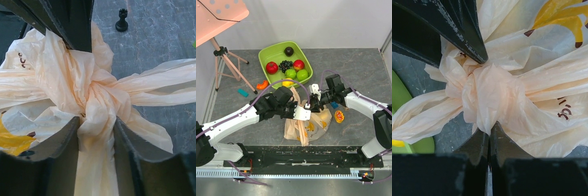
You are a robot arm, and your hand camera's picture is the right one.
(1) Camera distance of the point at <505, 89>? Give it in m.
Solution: 0.125 m
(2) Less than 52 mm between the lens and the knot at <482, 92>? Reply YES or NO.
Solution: NO
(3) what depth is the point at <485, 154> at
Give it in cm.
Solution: 7.5 cm
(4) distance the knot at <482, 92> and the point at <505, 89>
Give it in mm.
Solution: 16 mm
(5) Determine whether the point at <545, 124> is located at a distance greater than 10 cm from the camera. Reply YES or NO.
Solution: YES
